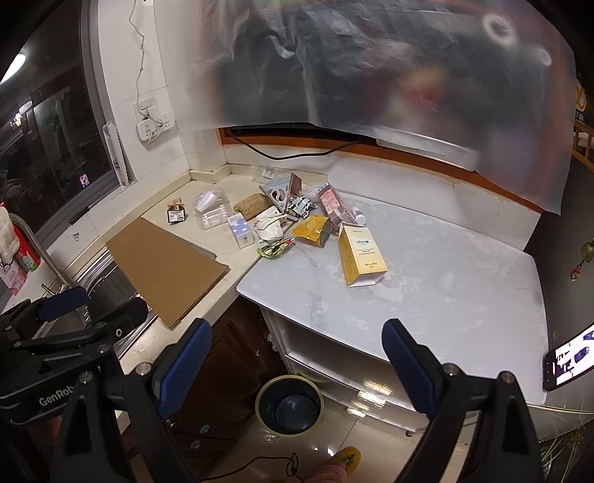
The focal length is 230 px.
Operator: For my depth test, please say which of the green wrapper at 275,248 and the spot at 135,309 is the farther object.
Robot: the green wrapper at 275,248
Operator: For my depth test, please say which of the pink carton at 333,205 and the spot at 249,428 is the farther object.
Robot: the spot at 249,428
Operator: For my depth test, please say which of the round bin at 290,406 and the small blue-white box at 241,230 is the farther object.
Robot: the round bin
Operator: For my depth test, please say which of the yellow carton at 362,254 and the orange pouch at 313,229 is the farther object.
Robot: the orange pouch
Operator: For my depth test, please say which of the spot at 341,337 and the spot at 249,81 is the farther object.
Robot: the spot at 249,81
